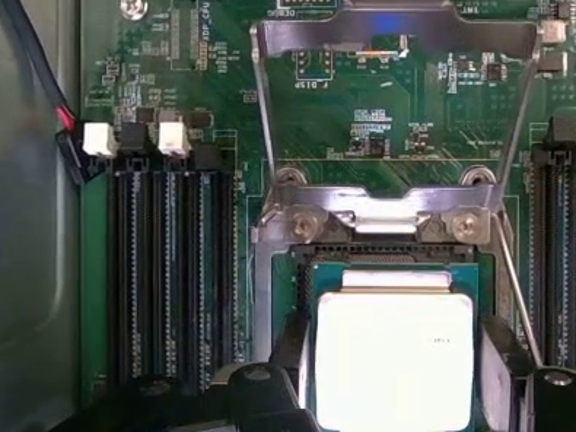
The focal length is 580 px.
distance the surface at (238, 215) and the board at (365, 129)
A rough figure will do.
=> 5 centimeters
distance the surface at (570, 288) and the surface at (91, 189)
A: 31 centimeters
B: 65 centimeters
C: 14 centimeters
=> C
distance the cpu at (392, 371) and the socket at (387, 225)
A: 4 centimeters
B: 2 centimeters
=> A
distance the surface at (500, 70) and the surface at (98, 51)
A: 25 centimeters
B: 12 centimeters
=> B
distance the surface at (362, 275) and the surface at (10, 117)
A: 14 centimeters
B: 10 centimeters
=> B
